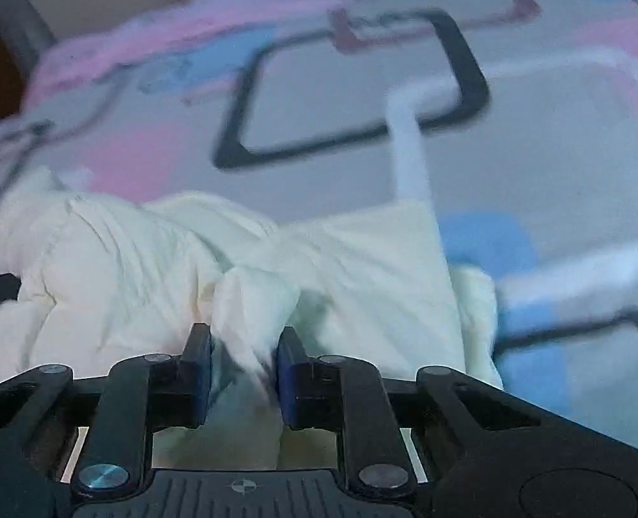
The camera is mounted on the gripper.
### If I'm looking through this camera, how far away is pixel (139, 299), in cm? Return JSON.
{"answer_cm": 15}

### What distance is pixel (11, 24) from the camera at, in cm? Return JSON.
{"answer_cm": 155}

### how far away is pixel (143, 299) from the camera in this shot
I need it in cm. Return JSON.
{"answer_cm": 15}

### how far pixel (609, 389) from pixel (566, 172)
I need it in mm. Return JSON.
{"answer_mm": 150}

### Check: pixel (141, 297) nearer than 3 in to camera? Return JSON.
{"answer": false}

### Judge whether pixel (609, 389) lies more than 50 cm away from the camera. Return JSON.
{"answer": false}

